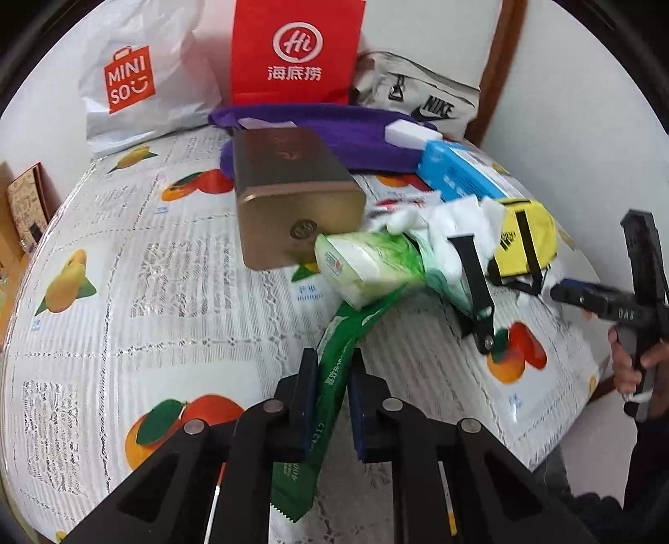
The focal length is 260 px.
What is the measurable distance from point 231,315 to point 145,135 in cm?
37.9

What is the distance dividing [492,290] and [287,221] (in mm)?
188

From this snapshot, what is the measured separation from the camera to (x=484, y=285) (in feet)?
0.54

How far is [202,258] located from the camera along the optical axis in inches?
6.83

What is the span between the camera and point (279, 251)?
0.17 m

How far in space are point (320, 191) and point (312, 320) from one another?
7.9cm

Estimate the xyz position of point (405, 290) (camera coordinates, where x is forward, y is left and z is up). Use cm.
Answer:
(15.2, -4.6, 0.0)

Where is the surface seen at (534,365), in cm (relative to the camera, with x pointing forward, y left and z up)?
(16.2, -17.6, -6.4)

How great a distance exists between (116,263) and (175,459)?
180 millimetres

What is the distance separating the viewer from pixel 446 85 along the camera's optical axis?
40.2 cm

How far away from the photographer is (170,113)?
10.58 inches

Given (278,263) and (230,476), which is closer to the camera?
(230,476)

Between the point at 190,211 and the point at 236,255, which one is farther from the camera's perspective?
the point at 190,211

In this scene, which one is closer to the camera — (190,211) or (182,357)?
(182,357)

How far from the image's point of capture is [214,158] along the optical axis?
10.43 inches

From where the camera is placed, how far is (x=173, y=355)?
0.415 ft

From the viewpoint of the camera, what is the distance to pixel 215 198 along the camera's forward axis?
21.7cm

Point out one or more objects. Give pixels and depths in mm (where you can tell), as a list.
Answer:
- red paper bag (292, 50)
- green-and-white tissue pack (367, 268): 148 mm
- bronze tin (292, 196): 139 mm
- white Miniso bag (138, 79)
